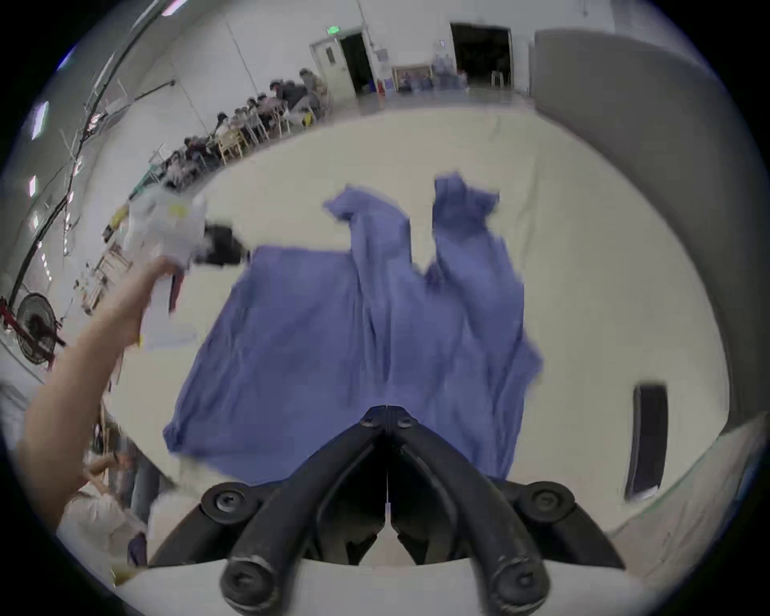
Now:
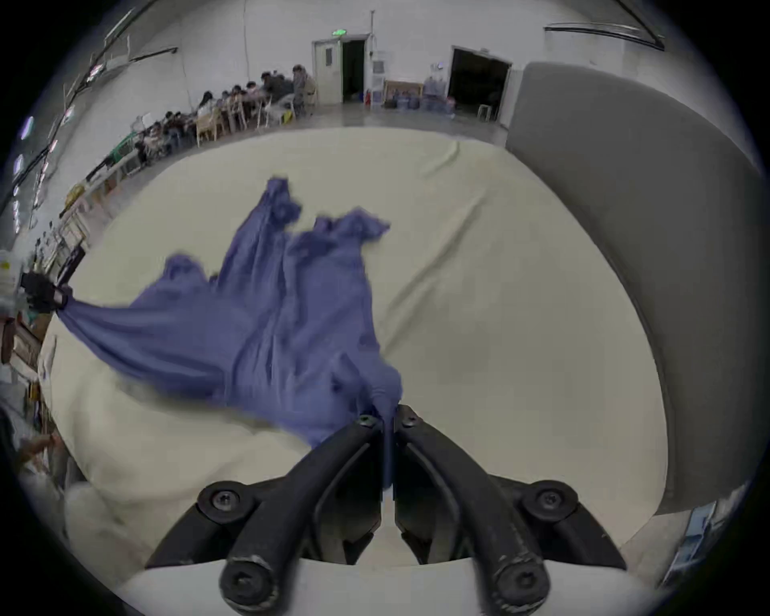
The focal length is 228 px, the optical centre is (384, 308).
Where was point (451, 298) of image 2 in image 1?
[548, 233]
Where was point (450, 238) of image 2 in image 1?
[530, 191]
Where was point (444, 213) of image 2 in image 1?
[517, 173]
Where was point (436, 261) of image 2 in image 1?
[527, 208]
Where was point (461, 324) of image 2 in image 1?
[562, 250]
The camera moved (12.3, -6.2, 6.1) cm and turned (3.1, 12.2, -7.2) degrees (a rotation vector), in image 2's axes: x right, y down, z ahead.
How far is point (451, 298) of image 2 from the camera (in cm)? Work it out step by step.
Same point in image 1: (548, 233)
Lens distortion: too large to triangulate
Estimated depth ≈ 29.2 cm
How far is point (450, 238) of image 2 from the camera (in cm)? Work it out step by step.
Same point in image 1: (530, 191)
Lens distortion: too large to triangulate
Estimated depth ≈ 36.2 cm
